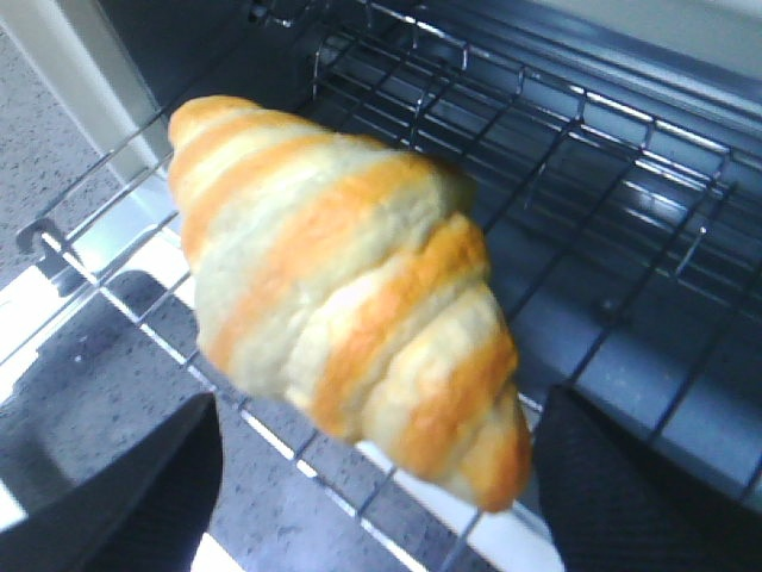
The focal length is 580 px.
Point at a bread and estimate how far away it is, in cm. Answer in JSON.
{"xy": [337, 255], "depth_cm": 13.5}
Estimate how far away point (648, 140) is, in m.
0.249
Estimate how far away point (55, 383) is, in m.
0.261
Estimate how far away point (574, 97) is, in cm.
25.8
